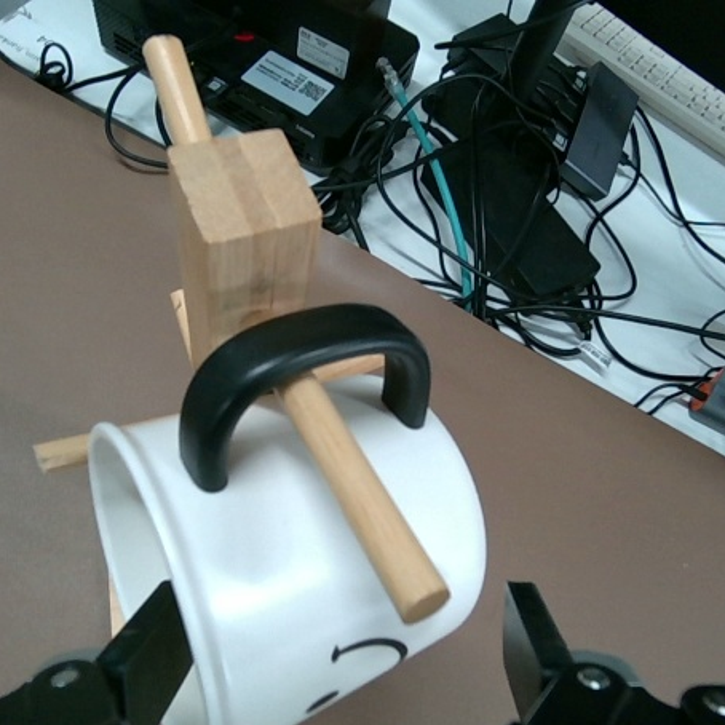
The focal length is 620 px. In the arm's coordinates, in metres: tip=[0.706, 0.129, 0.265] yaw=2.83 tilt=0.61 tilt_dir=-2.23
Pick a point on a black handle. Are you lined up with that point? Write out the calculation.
Black handle: at (305, 339)
Spot straight below the gripper: (348, 623)
Error right in the image ≈ -0.020 m
Error up in the image ≈ 0.048 m
Image right, in the arm's axes = (cos(yaw), sin(yaw)) = (cos(2.83), sin(2.83)) = (-0.952, 0.307)
Image up, in the arm's axes = (-sin(yaw), cos(yaw)) = (-0.307, -0.952)
Move = error right × image right + error up × image up = -0.020 × (-0.952, 0.307) + 0.048 × (-0.307, -0.952) = (0.004, -0.052) m
New position = tip + move = (0.706, 0.129) + (0.004, -0.052) = (0.710, 0.077) m
Distance to move = √(0.004² + (-0.052)²) = 0.052 m
Lined up (within 0.02 m)? 0.052 ≥ 0.02, so no
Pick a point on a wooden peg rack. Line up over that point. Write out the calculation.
Wooden peg rack: at (245, 225)
Spot straight below the gripper: (348, 623)
Error right in the image ≈ -0.034 m
Error up in the image ≈ 0.064 m
Image right, in the arm's axes = (cos(yaw), sin(yaw)) = (cos(2.83), sin(2.83)) = (-0.952, 0.307)
Image up, in the arm's axes = (-sin(yaw), cos(yaw)) = (-0.307, -0.952)
Move = error right × image right + error up × image up = -0.034 × (-0.952, 0.307) + 0.064 × (-0.307, -0.952) = (0.013, -0.071) m
New position = tip + move = (0.706, 0.129) + (0.013, -0.071) = (0.719, 0.058) m
Distance to move = √(0.013² + (-0.071)²) = 0.072 m
Lined up before the move (within 0.02 m)? 0.072 ≥ 0.02, so no
